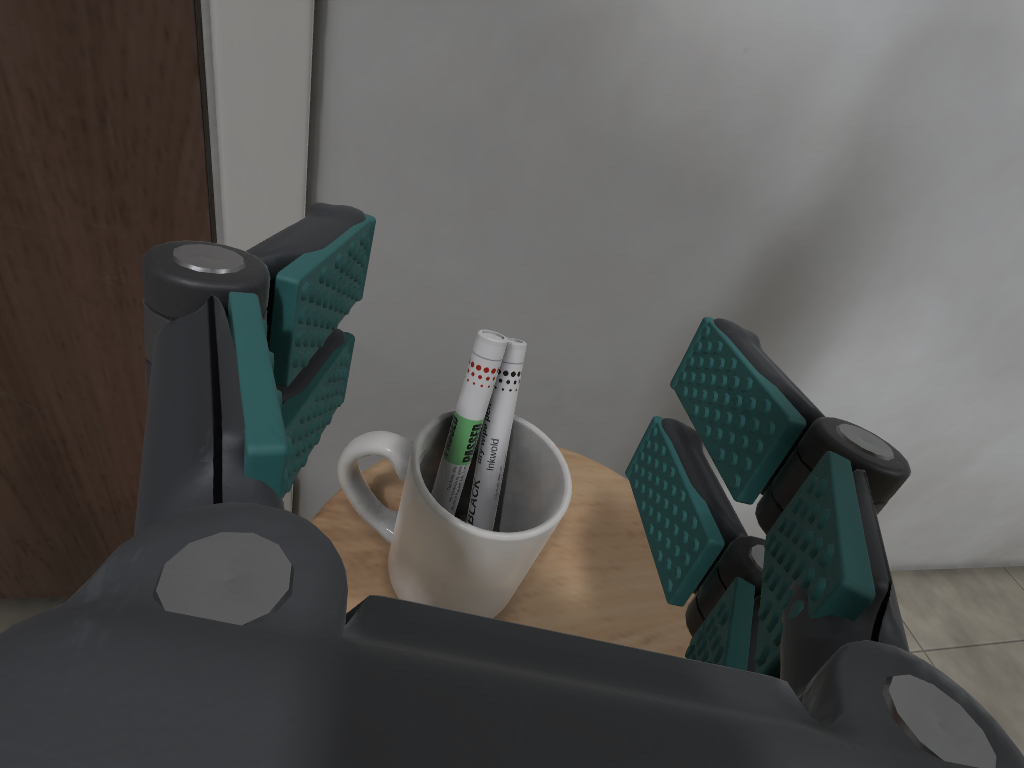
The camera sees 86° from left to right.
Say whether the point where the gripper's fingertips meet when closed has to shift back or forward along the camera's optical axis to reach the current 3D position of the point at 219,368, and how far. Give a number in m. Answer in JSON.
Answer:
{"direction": "back", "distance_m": 0.071}

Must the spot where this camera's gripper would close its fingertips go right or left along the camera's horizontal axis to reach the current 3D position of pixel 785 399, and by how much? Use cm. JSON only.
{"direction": "right", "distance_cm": 4.9}

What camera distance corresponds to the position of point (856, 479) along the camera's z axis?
8.2cm

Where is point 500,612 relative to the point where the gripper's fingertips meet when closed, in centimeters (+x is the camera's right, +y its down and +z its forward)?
(-0.7, 13.1, 18.4)

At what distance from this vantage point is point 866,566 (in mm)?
62

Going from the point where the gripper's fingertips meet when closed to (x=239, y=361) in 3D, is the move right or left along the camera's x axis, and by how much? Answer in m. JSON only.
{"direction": "left", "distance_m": 0.031}

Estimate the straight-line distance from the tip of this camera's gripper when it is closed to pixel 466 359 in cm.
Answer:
37.4

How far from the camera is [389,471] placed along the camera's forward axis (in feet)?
1.182

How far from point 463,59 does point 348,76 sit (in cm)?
7.0

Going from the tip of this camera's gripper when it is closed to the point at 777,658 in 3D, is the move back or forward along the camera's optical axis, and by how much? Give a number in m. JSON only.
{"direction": "back", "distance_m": 0.063}

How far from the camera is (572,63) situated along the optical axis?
13.63 inches

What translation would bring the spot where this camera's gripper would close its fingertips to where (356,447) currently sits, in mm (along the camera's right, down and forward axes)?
(-77, 32, 140)

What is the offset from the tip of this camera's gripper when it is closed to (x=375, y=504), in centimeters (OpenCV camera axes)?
(-7.7, 6.8, 17.6)

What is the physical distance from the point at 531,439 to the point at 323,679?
0.262 metres

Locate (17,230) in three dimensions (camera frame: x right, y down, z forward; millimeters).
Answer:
(-321, -100, 355)

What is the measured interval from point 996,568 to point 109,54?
5.408 feet

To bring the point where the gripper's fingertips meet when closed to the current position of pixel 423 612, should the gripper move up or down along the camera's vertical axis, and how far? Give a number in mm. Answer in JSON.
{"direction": "down", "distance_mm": 19}

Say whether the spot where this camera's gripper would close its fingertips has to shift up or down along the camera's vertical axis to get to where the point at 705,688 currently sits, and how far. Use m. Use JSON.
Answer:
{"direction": "down", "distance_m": 0.025}

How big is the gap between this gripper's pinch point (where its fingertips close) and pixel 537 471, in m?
0.174

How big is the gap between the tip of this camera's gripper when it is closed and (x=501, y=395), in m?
0.143
